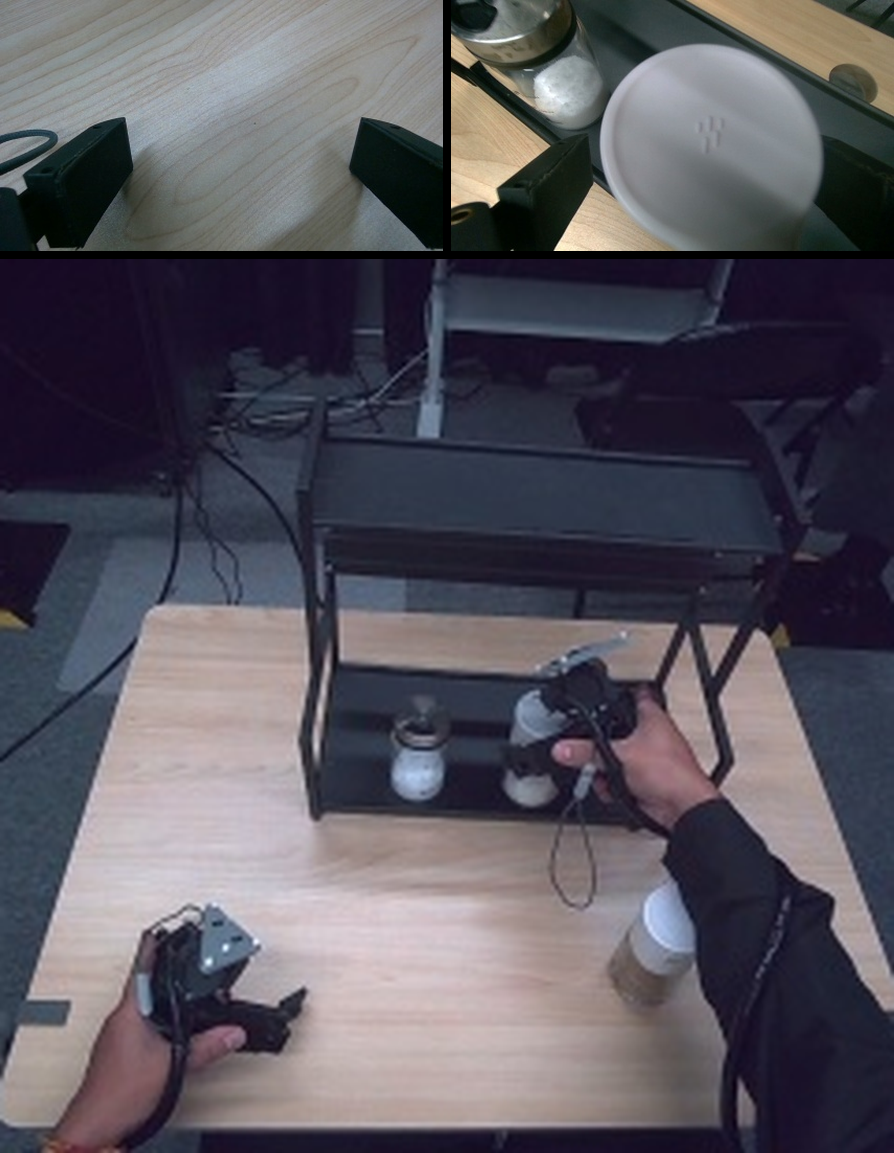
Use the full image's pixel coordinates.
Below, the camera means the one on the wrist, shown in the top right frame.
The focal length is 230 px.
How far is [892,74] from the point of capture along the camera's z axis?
0.242 meters

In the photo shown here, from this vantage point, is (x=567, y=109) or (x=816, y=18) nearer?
(x=567, y=109)

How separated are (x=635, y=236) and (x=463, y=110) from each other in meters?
0.197

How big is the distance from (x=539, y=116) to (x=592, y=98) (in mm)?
71

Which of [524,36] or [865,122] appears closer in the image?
[524,36]

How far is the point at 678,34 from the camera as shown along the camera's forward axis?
24.4cm

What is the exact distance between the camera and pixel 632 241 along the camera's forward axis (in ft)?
0.596

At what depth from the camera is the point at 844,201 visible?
7.1 cm

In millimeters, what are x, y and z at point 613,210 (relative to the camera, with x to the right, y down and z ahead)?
(-49, 71, 188)

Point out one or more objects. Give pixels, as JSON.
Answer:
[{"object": "flat white plastic lid", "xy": [712, 141]}]

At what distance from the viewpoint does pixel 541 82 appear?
129 mm

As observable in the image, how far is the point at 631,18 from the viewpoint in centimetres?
24.9

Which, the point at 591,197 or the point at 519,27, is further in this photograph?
the point at 591,197

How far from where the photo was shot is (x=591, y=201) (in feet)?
0.623

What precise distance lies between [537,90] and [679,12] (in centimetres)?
18.2

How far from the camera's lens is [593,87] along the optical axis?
0.537 feet

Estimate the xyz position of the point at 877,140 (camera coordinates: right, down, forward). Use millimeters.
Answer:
(192, 14, 212)

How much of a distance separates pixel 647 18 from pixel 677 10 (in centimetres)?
3.4
